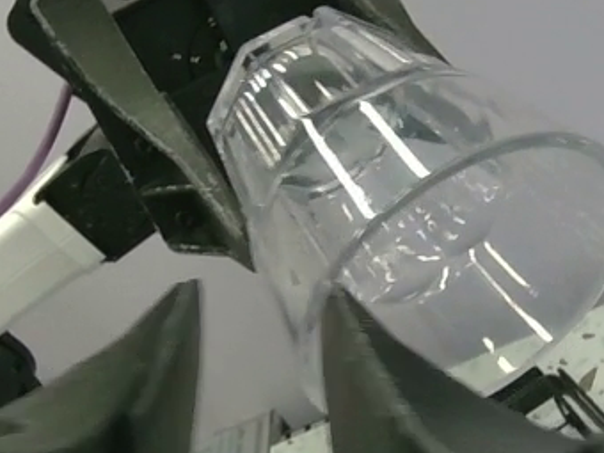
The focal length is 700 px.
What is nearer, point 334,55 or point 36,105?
point 334,55

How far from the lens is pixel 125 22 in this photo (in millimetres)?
251

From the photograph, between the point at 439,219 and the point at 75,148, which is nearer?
the point at 439,219

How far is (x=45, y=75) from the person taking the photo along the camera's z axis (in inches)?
26.36

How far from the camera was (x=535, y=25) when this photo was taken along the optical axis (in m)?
0.637

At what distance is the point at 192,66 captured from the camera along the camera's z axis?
0.848ft

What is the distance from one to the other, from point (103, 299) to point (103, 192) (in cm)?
47.9

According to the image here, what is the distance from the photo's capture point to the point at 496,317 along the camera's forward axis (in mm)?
178

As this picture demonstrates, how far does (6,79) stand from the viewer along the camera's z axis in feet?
2.208

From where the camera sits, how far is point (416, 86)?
0.533 feet

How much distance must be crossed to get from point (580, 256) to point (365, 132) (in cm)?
6.2

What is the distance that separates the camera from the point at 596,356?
711 millimetres

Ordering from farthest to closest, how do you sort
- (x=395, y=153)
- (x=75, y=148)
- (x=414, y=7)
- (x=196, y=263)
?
(x=196, y=263), (x=414, y=7), (x=75, y=148), (x=395, y=153)

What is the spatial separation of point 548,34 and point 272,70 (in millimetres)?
535

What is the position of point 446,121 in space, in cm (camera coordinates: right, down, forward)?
(3.1, -2.3, 15.4)

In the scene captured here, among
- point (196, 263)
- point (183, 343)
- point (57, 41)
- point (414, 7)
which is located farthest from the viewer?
point (196, 263)

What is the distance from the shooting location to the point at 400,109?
0.514ft

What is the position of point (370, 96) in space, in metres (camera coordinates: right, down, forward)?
(0.015, -0.030, 0.160)

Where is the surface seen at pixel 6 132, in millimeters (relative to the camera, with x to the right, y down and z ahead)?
(-306, -97, 705)

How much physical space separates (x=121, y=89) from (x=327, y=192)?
95mm

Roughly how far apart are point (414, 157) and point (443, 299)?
0.049 m

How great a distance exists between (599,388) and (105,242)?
0.511m

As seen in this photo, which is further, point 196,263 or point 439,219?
point 196,263
